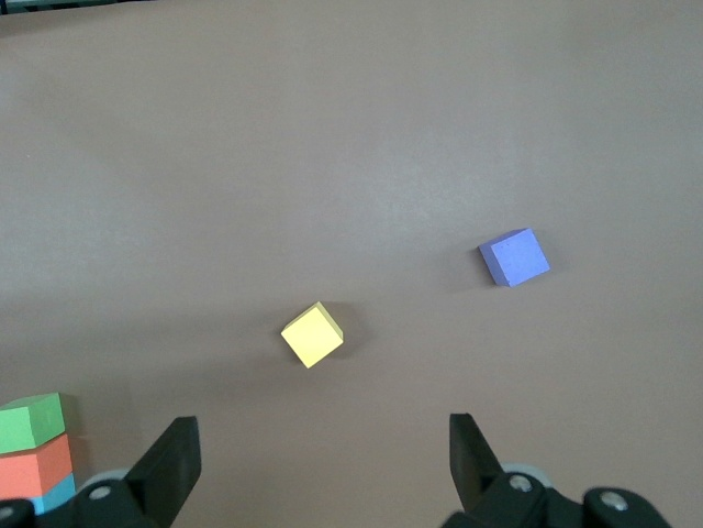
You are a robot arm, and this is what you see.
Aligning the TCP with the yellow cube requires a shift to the left.
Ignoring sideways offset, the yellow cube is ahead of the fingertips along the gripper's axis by 39.4 cm.
